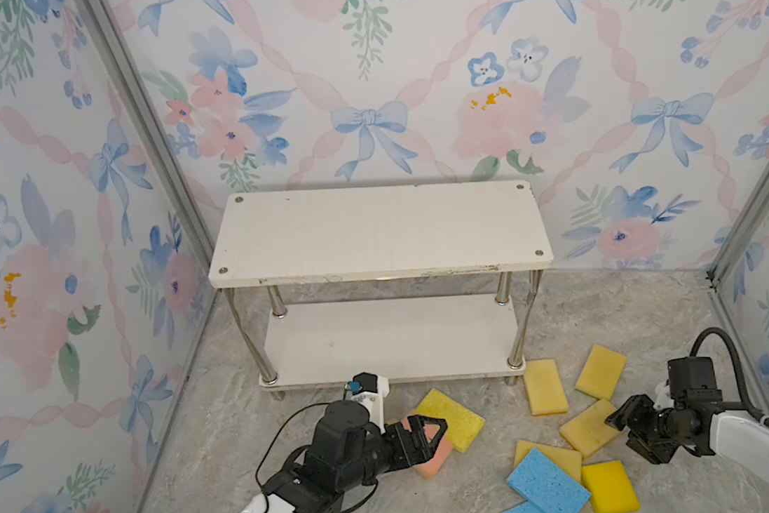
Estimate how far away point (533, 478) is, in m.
0.881
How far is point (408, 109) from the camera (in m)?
0.966
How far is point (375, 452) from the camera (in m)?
0.715
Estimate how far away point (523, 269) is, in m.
0.761
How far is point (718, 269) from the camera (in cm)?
123.4
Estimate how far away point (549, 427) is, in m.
0.984
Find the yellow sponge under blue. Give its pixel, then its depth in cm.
(566, 461), 92.6 cm
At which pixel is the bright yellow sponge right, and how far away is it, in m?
(612, 491), 0.879 m
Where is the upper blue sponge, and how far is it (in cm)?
(547, 488), 87.2 cm
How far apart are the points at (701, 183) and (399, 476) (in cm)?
84.3
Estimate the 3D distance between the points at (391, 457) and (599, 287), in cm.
70.8
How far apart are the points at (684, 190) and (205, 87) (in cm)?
95.3
